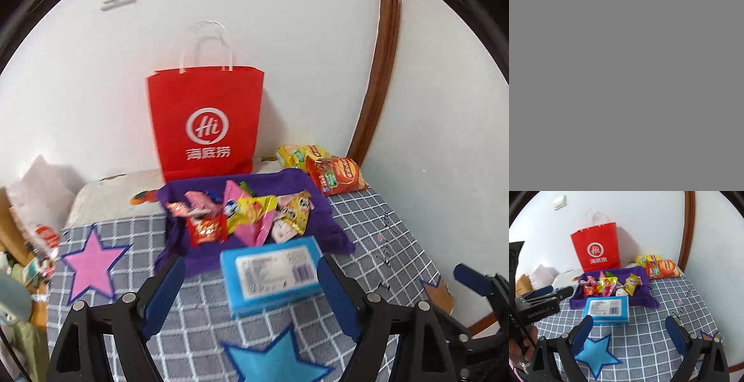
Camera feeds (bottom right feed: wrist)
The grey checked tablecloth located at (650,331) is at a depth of 0.284 m.
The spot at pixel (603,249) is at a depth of 0.437 m.
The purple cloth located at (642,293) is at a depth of 0.384 m.
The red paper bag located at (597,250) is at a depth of 0.438 m.
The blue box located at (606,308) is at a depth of 0.299 m.
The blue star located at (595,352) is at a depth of 0.236 m.
